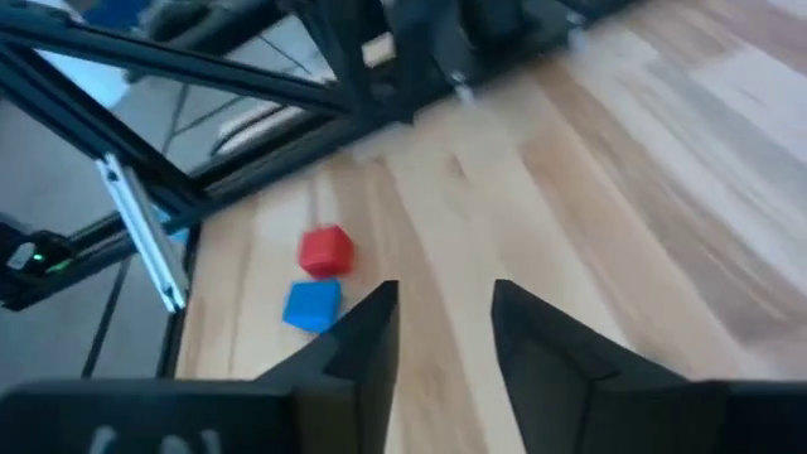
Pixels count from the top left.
The gripper backs away from the red block at (325, 246) by moving to the right.
From the blue block at (315, 296), the jaws are off to the right as seen in the photo.
